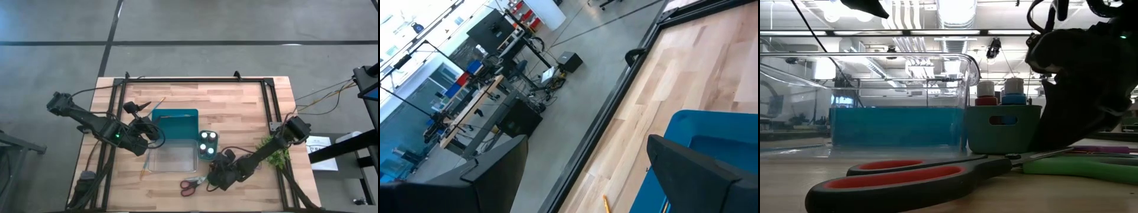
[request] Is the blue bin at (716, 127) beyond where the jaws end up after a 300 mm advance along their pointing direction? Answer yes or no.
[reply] No.
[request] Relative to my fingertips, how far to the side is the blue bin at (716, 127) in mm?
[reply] Right: 240 mm.
